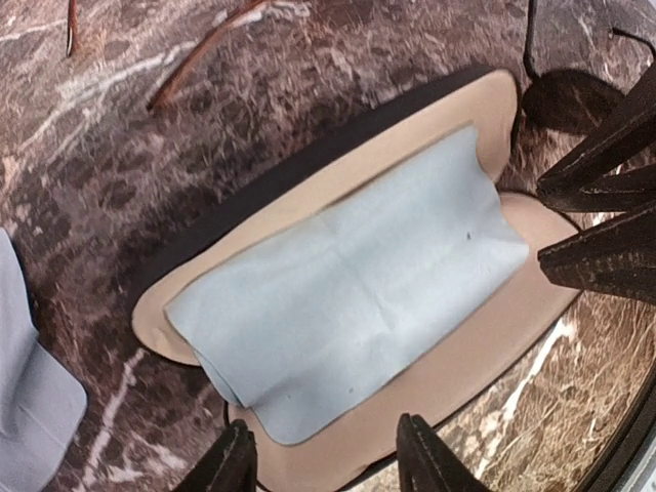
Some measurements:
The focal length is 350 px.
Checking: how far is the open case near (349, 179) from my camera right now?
114 millimetres.

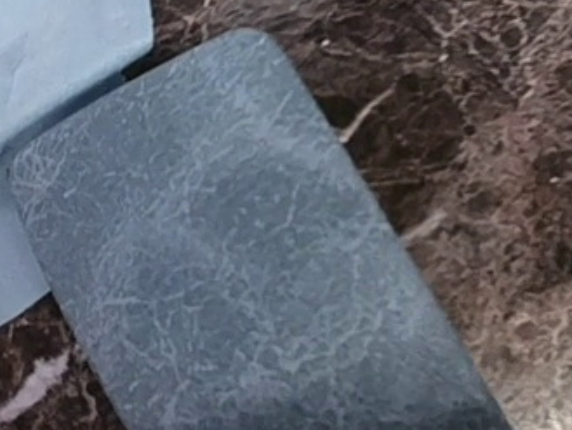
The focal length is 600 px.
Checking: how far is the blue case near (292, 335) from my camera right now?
111 millimetres.

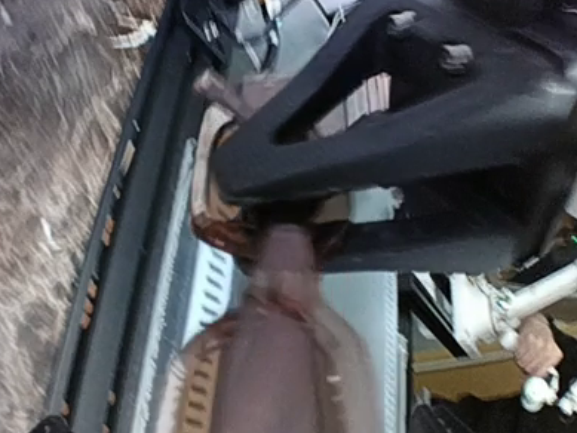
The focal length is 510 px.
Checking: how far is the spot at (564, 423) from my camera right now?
791 millimetres.

